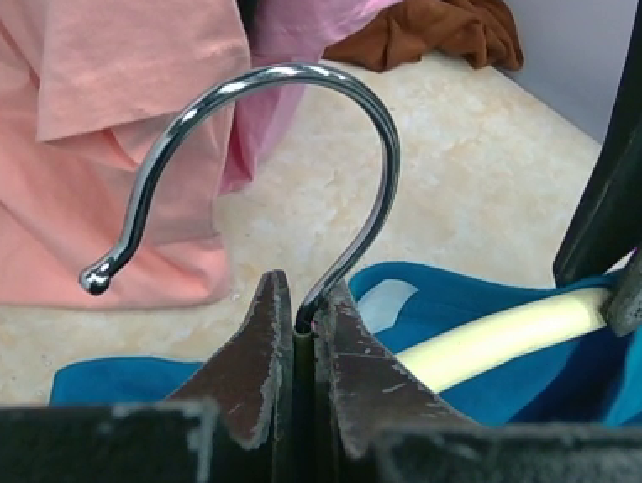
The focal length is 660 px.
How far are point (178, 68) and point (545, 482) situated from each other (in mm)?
301

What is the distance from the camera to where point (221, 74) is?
0.311 metres

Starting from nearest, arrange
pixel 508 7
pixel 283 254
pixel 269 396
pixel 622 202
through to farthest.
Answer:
1. pixel 269 396
2. pixel 622 202
3. pixel 283 254
4. pixel 508 7

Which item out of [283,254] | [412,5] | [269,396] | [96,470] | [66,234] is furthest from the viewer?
[412,5]

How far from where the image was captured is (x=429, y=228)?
0.640m

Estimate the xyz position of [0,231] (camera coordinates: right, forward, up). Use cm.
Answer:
(-25.4, 51.3, 0.8)

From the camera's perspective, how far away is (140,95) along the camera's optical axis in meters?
0.315

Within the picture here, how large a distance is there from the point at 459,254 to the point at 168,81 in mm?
388

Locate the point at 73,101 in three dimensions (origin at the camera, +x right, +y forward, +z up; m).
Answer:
(-0.121, 0.314, 0.068)

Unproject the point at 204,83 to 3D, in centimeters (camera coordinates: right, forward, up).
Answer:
(-5.6, 31.2, 7.6)

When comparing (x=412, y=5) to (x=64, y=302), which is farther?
(x=412, y=5)

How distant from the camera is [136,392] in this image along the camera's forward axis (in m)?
0.474

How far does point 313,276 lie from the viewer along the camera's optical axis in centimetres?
58.5

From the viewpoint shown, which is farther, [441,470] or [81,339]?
[81,339]

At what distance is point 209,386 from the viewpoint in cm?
8.6

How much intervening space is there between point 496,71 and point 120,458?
0.830 meters

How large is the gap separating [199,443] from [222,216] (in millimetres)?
576

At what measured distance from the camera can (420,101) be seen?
743 millimetres

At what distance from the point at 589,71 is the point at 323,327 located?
77.5 cm

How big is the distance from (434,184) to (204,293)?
0.899 ft

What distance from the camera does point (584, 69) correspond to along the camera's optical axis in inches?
30.93

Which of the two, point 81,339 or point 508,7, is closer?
point 81,339

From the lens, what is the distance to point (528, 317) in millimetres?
170
